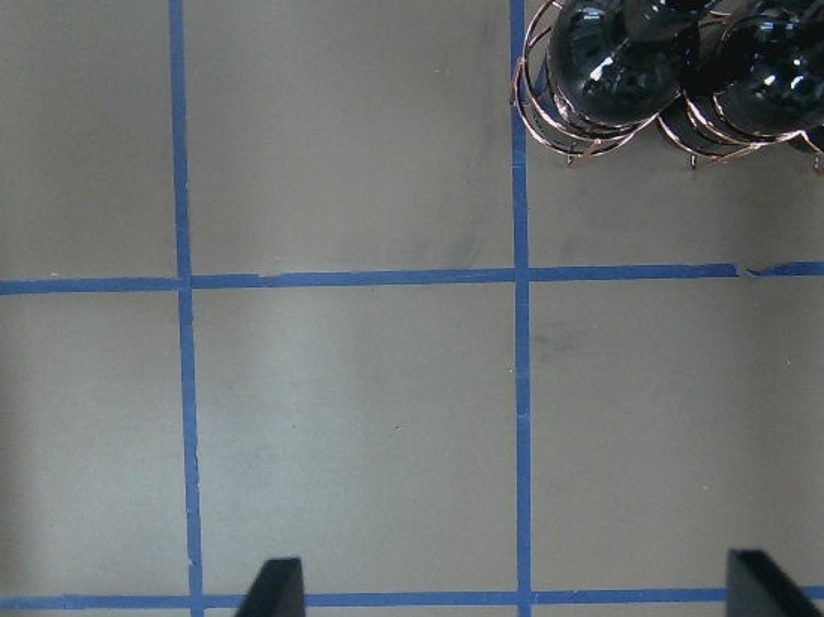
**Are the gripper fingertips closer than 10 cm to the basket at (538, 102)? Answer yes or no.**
No.

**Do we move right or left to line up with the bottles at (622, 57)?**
Right.

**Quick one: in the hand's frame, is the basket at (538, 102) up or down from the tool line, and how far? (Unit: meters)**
Up by 0.159 m.

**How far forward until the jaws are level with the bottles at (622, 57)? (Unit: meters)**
0.162 m.

